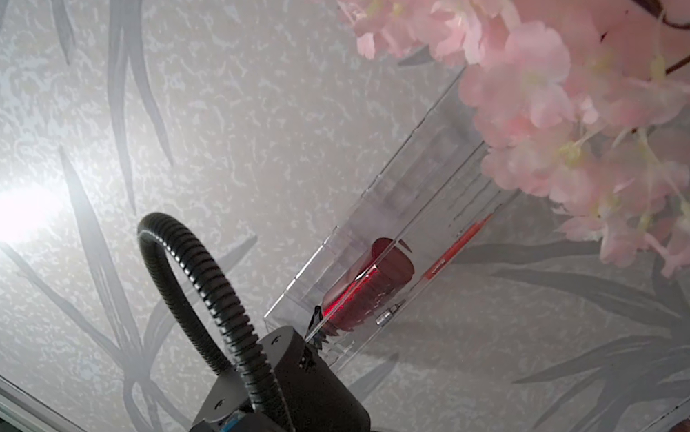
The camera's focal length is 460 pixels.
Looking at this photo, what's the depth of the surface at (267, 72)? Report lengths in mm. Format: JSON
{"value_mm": 499}
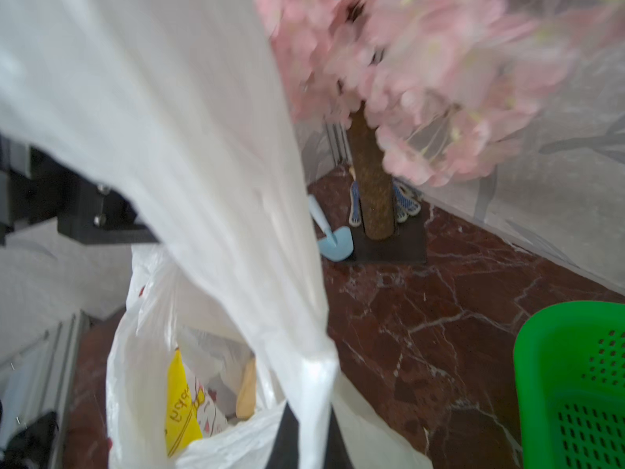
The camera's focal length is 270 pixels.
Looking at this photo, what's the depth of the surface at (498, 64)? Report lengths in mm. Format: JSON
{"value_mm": 126}
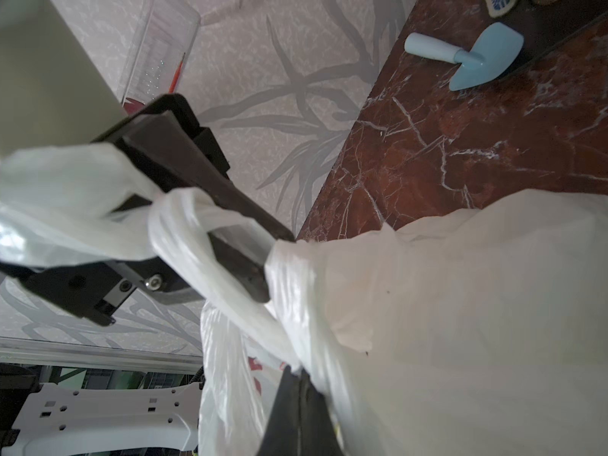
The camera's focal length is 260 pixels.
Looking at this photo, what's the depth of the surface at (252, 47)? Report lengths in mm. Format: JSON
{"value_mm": 478}
